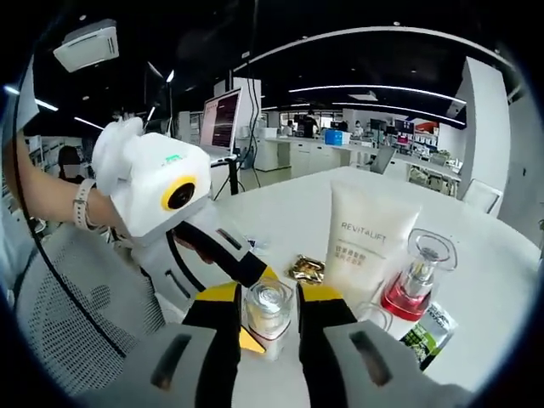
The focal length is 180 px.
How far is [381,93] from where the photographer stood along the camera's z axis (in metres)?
3.724

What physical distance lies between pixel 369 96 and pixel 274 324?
594.3 cm

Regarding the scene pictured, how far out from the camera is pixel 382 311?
8.3cm

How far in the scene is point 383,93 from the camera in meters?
3.604

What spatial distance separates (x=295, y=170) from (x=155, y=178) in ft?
10.466

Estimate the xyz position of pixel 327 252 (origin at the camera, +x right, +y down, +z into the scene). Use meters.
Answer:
(0.043, 0.036, 0.126)

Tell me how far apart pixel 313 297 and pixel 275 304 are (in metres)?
0.040

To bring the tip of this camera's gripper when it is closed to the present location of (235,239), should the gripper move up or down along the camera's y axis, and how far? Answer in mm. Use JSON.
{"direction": "up", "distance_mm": 23}

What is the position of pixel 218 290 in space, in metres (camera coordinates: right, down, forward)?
(-0.031, 0.051, 0.093)

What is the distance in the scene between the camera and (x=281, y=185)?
0.703 m

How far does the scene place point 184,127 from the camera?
448.6 cm

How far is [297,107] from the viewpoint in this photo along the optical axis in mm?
4904

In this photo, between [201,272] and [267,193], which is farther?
[267,193]

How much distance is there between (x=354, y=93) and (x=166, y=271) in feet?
19.276

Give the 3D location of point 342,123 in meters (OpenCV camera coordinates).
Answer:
(2.106, -2.352, 4.578)

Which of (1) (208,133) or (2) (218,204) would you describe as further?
(1) (208,133)

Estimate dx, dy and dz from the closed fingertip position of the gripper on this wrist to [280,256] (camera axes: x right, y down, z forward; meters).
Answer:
(0.007, 0.042, 0.196)

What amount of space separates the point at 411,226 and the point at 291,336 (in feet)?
0.604

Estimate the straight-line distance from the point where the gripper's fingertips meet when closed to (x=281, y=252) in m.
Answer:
0.209

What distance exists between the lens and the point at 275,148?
144.45 inches

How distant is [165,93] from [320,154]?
228.8cm

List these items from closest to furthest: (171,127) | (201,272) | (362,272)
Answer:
(362,272) → (201,272) → (171,127)

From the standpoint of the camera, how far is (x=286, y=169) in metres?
3.873

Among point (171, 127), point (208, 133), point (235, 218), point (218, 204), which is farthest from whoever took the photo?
point (171, 127)

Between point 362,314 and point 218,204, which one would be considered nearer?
point 362,314

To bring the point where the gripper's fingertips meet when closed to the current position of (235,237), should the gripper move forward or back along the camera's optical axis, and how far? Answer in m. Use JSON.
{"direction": "forward", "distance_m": 0.032}

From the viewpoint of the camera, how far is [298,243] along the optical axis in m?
0.358
